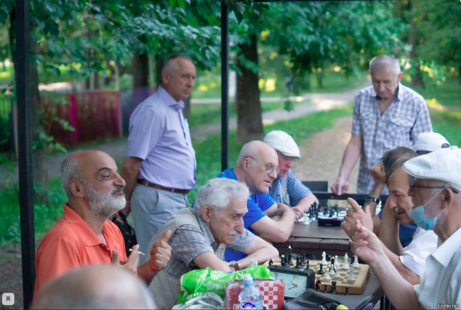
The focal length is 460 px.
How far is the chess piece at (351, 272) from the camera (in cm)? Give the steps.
Endpoints: (352, 263), (348, 281)
Actual size ≈ 10.5 cm
Size in the image = √((352 − 348)² + (281 − 263)²) = 18 px
Depth = focal length × actual size / size in the image = 460 × 10.5 / 18 = 268.3 cm
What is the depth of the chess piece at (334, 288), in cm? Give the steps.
Endpoints: (333, 281), (334, 294)
Actual size ≈ 7.3 cm
Size in the image = √((334 − 333)² + (294 − 281)²) = 13 px
Depth = focal length × actual size / size in the image = 460 × 7.3 / 13 = 258.3 cm
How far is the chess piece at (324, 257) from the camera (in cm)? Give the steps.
Endpoints: (323, 251), (326, 265)
Actual size ≈ 9.5 cm
Size in the image = √((326 − 323)² + (265 − 251)²) = 14 px
Depth = focal length × actual size / size in the image = 460 × 9.5 / 14 = 312.1 cm
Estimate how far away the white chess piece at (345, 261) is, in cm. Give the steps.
Endpoints: (345, 253), (348, 269)
Actual size ≈ 10.3 cm
Size in the image = √((348 − 345)² + (269 − 253)²) = 16 px
Depth = focal length × actual size / size in the image = 460 × 10.3 / 16 = 296.1 cm
